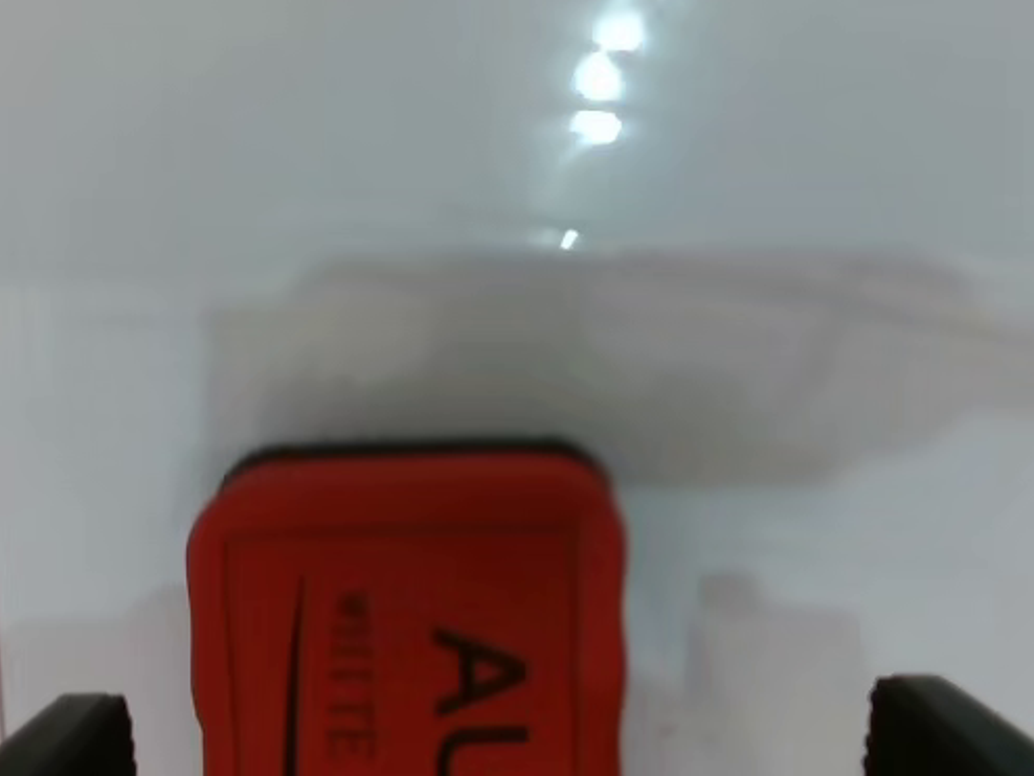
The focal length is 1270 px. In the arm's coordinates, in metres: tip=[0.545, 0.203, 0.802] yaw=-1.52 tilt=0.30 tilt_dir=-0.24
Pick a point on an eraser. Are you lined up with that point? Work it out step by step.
Eraser: pixel (419, 682)
Spot straight below the gripper: (475, 631)
Gap right in the image ~ -0.006 m
Gap up in the image ~ -0.007 m
Image right, in the arm's axes = (cos(yaw), sin(yaw)) = (cos(-1.52), sin(-1.52)) = (0.051, -0.999)
Image up, in the arm's axes = (-sin(yaw), cos(yaw)) = (0.999, 0.051)
Move = gap right * image right + gap up * image up = -0.006 * (0.051, -0.999) + (-0.007) * (0.999, 0.051) = (-0.007, 0.006) m
Goal = tip + move = (0.545, 0.203) + (-0.007, 0.006) = (0.538, 0.209) m
Length of the move = sqrt((-0.007)**2 + 0.006**2) = 0.009 m
Lined up (within 0.02 m)? 0.009 < 0.02, so yes
